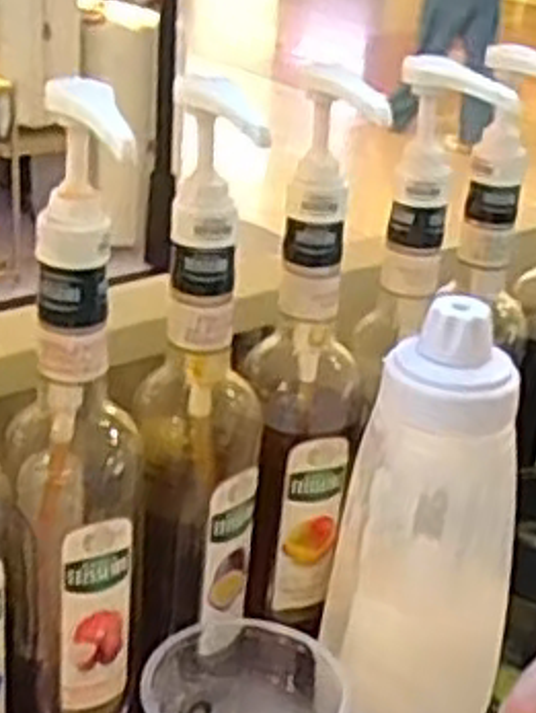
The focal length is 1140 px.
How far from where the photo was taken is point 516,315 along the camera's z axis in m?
0.757

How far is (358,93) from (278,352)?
6.40 inches

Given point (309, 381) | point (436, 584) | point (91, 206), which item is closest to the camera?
point (91, 206)

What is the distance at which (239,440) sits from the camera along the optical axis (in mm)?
616

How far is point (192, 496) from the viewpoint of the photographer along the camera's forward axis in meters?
0.602

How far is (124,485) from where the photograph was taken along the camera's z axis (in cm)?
57.8

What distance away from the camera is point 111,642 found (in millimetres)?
592

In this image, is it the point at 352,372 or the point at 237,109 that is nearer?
the point at 237,109

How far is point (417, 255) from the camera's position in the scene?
2.136 feet

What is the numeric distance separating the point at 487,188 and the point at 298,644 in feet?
0.991

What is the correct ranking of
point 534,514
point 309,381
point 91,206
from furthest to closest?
point 534,514
point 309,381
point 91,206

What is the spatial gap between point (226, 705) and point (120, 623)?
6.9 cm

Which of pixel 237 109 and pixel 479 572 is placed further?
pixel 479 572

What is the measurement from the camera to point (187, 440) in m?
0.596

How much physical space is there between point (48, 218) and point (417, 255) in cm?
23.6

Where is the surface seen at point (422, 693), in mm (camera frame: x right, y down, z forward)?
(83, 182, 616)

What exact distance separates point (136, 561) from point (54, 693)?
0.084 meters

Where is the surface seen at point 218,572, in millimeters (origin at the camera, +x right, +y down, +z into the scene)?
(-27, 119, 627)

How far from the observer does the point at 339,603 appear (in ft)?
2.239

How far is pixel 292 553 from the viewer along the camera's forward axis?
26.33 inches

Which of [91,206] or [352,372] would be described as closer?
[91,206]

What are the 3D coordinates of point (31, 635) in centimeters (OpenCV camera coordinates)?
(-12.1, 14.3, 58.5)

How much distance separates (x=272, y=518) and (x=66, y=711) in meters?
0.149
